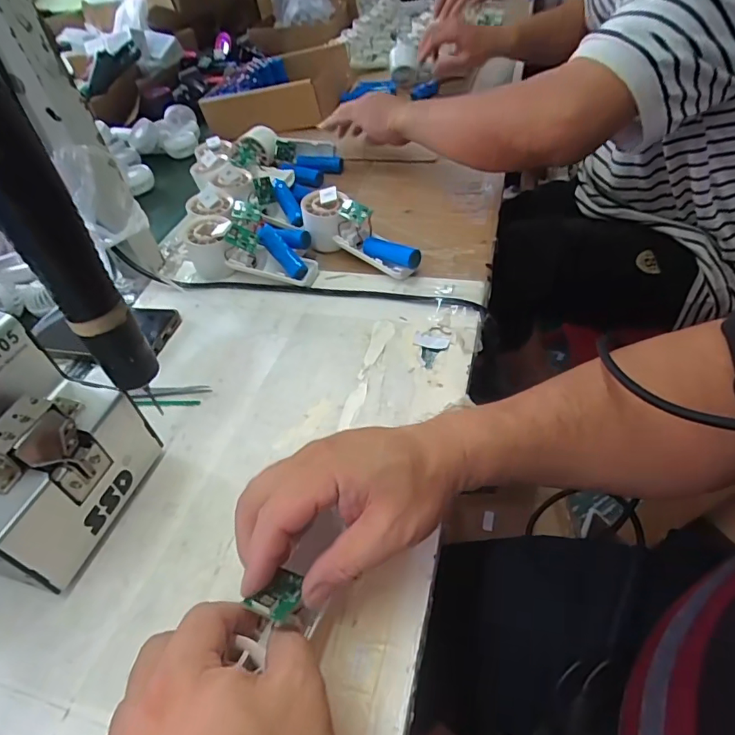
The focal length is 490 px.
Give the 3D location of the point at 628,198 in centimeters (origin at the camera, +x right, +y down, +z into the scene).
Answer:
(38.8, -25.1, 72.5)

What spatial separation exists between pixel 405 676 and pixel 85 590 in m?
0.23

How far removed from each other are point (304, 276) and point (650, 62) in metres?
0.40

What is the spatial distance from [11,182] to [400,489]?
25.0 centimetres

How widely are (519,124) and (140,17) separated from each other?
1304 millimetres

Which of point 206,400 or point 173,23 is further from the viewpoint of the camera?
point 173,23

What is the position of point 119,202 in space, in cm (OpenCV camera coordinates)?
(-27.9, -18.6, 55.1)

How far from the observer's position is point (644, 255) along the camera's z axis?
668 mm

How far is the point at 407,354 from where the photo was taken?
1.514 ft

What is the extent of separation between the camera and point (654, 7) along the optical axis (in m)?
0.47

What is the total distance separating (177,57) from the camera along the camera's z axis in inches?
47.66

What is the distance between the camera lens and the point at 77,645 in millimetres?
316

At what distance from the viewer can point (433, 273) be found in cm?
54.2

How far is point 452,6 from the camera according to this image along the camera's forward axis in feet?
2.79

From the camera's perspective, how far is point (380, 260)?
0.53 meters

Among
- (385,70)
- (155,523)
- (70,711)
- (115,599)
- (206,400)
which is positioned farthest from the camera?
(385,70)

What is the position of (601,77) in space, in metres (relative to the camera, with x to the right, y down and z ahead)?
(0.230, -0.285, 0.480)

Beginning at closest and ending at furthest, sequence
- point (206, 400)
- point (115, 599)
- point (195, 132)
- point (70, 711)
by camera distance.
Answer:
point (70, 711), point (115, 599), point (206, 400), point (195, 132)

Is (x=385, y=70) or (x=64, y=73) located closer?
(x=64, y=73)

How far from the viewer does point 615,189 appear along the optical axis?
28.58 inches

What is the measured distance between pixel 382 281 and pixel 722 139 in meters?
0.46

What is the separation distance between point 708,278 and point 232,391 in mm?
675

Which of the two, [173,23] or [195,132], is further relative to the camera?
[173,23]
